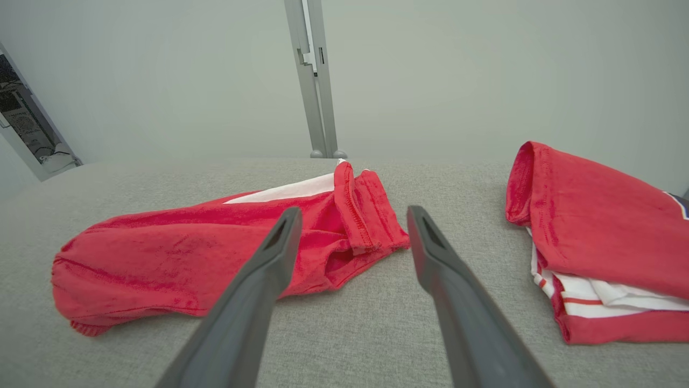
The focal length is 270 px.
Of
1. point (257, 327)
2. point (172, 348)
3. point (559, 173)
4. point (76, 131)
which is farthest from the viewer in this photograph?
point (76, 131)

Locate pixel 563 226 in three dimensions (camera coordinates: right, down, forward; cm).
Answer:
(20.1, 3.0, 23.7)

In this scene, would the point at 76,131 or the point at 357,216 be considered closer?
the point at 357,216

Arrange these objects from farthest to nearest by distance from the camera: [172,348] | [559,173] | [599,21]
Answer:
[599,21] > [559,173] > [172,348]

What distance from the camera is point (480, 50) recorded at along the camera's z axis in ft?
1.81

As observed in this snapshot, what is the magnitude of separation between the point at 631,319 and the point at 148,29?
100.1cm

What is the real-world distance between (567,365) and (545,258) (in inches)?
2.93

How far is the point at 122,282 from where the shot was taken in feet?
0.67

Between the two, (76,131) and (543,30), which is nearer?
(543,30)

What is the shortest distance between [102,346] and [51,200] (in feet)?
1.23

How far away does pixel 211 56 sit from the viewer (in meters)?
0.68

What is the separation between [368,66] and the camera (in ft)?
2.02

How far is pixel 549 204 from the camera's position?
0.25m

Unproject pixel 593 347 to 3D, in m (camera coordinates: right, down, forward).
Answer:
(0.172, 0.106, 0.173)

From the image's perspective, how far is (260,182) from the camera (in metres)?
0.38

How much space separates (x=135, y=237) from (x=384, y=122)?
1.942 ft

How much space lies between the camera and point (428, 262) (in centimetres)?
8.2

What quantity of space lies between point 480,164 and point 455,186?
3.09 inches

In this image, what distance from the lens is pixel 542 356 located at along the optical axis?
6.83 inches

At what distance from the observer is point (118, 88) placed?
786mm

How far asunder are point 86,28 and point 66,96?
29.7cm

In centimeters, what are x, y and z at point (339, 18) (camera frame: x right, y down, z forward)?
(-0.9, -38.0, 57.1)

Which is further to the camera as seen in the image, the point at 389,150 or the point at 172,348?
the point at 389,150
